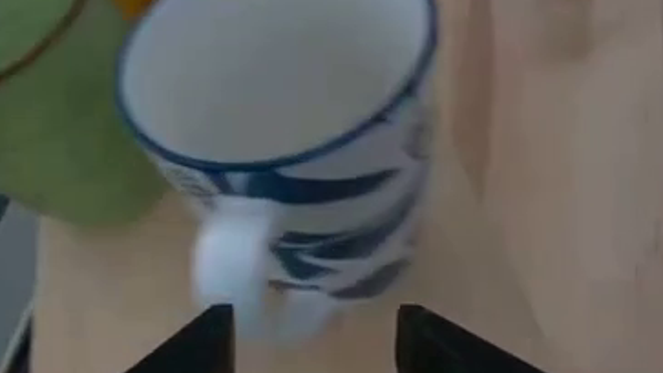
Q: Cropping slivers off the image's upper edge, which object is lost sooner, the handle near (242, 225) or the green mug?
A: the green mug
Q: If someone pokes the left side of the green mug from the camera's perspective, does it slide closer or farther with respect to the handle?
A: closer
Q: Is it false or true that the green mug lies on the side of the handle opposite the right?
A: true
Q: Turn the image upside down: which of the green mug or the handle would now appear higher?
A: the handle
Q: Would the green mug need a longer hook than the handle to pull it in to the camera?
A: yes
